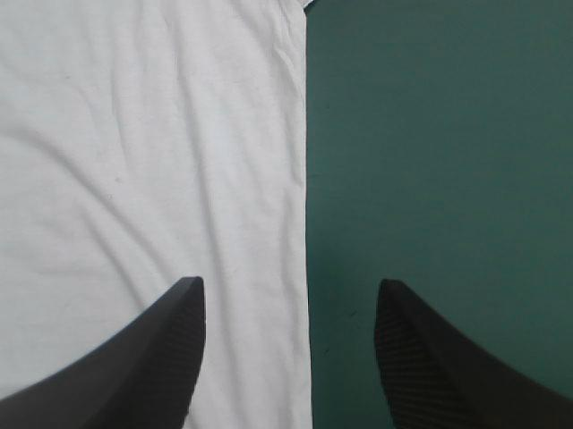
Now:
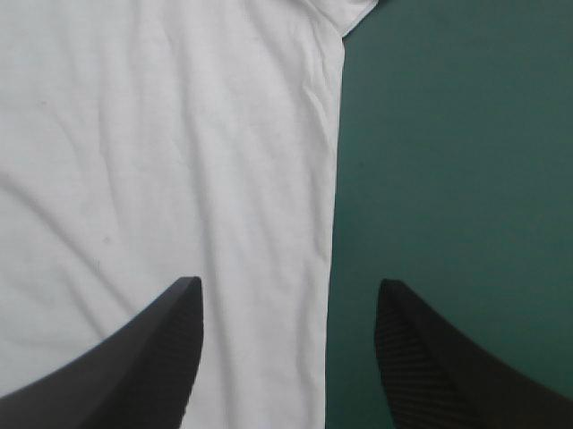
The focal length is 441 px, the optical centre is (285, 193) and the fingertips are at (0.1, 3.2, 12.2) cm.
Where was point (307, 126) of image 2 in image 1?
[280, 78]
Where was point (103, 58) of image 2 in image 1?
[114, 40]
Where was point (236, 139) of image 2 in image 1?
[223, 94]
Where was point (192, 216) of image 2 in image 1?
[189, 158]
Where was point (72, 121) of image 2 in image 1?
[90, 89]
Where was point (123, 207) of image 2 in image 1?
[131, 153]
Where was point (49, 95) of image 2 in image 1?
[72, 70]
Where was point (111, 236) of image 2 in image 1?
[122, 176]
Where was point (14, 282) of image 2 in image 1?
[40, 221]
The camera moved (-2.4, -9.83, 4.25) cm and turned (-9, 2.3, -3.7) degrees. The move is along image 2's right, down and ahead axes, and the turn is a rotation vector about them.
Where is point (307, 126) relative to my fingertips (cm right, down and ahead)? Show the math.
In image 1: (280, 78)
Lens distortion: small
Corrected for the turn = (280, 78) rotated by (9, -2.3, 3.7) degrees = (272, -1)
Shift in y = -1 − 126 = -127 px
Pixels from centre = -1 − 193 = -194 px
Depth = (focal length × move down − pixels from centre × move ahead) ÷ shift = (441 × (-9.83) − (-194) × 4.25) ÷ (-127) = (-4335.03 − (-824.5)) ÷ (-127) = -3510.53 ÷ (-127) = 27.6 cm
Right of the camera = (x − centre x) × depth ÷ focal length = (307 − 285) × 27.6 ÷ 441 = 1.4 cm
Down from the camera = (y − centre y) × depth ÷ focal length = (126 − 193) × 27.6 ÷ 441 = -4.2 cm
Offset = (right, down, depth) − fingertips = (1.4, -4.2, 27.6) − (0.1, 3.2, 12.2) = (1.3, -7.4, 15.4) cm
If I closed now, would that point be between the fingertips? no
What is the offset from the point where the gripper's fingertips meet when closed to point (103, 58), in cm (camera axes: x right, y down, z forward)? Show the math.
In image 1: (114, 40)
Lens distortion: small
Corrected for the turn = (114, 40) rotated by (9, -2.3, 3.7) degrees = (93, -59)
Shift in y = -59 − 58 = -117 px
Pixels from centre = -59 − 193 = -252 px
Depth = (focal length × move down − pixels from centre × move ahead) ÷ shift = (441 × (-9.83) − (-252) × 4.25) ÷ (-117) = (-4335.03 − (-1071)) ÷ (-117) = -3264.03 ÷ (-117) = 27.9 cm
Right of the camera = (x − centre x) × depth ÷ focal length = (103 − 285) × 27.9 ÷ 441 = -11.5 cm
Down from the camera = (y − centre y) × depth ÷ focal length = (58 − 193) × 27.9 ÷ 441 = -8.5 cm
Offset = (right, down, depth) − fingertips = (-11.5, -8.5, 27.9) − (0.1, 3.2, 12.2) = (-11.6, -11.7, 15.7) cm
If I closed now, would that point be between the fingertips? no
